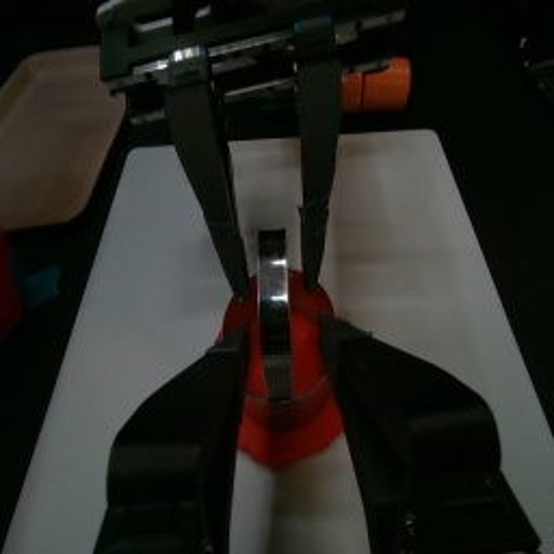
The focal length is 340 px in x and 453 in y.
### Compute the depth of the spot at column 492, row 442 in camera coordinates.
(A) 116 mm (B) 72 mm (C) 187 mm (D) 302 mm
(B) 72 mm

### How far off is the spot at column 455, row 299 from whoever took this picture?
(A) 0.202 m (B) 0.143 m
(A) 0.202 m

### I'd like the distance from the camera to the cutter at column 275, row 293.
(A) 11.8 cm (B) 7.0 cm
(A) 11.8 cm

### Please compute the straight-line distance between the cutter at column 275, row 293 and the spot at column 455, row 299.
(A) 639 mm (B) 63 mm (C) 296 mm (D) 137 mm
(D) 137 mm

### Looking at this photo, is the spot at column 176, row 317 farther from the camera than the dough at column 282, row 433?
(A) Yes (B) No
(A) Yes

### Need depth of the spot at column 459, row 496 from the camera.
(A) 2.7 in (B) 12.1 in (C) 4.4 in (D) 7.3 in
(A) 2.7 in

